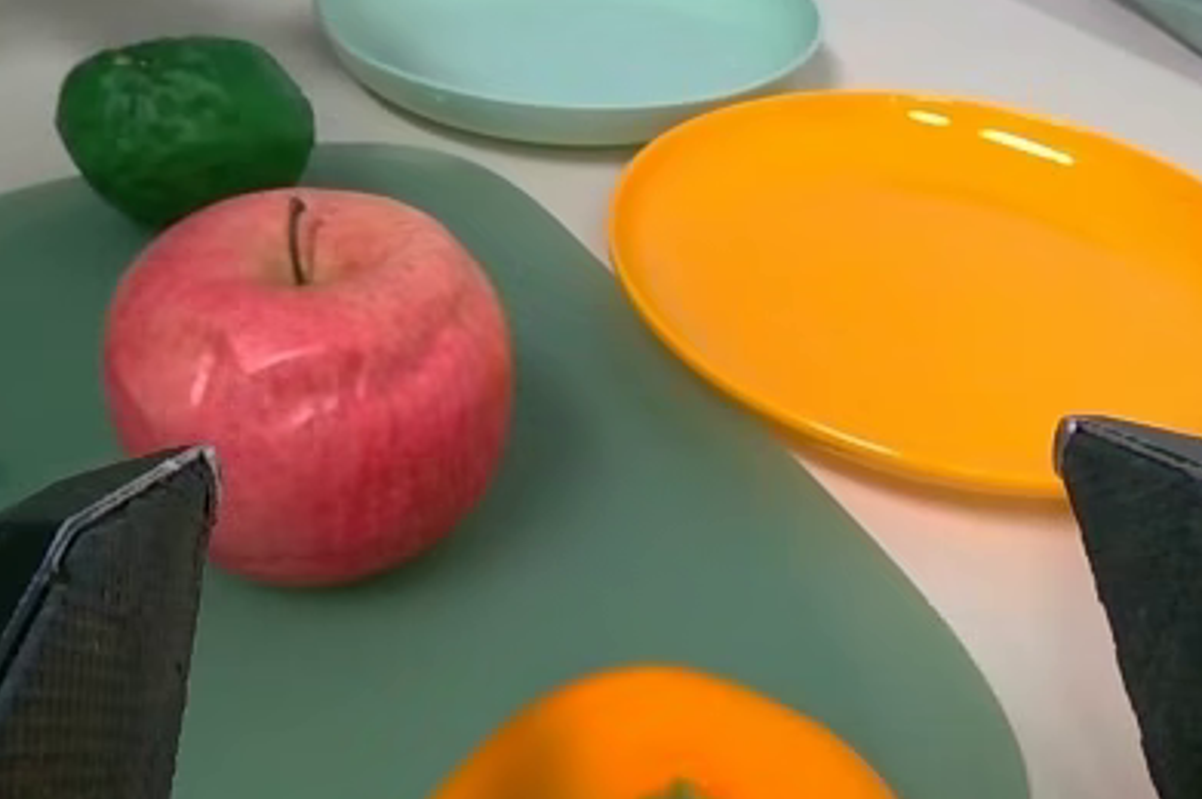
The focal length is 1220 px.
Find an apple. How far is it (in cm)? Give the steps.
Position in the image: (312, 333)
Edges: (106, 385), (511, 385)
Size in pixels = 511 - 106 = 405 px
True size ≈ 7.6 cm
Depth = focal length * true size / size in pixels = 1220 * 7.6 / 405 = 22.9 cm
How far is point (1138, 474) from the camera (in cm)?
8.7
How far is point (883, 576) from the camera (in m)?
0.262
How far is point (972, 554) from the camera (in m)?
0.269
